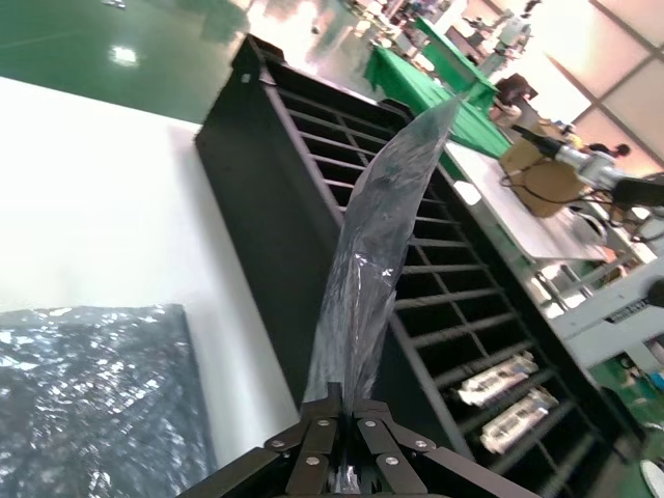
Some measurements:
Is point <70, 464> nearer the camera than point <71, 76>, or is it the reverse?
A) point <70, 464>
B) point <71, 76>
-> A)
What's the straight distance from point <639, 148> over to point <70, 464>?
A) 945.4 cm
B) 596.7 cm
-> B)
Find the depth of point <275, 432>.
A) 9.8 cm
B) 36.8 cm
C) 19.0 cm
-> B)
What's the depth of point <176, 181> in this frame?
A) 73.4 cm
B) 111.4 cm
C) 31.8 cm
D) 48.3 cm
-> D)
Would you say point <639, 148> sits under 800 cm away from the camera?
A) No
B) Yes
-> B)
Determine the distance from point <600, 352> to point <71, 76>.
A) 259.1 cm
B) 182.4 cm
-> A)
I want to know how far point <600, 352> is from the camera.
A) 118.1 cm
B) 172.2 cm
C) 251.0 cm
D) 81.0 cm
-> B)
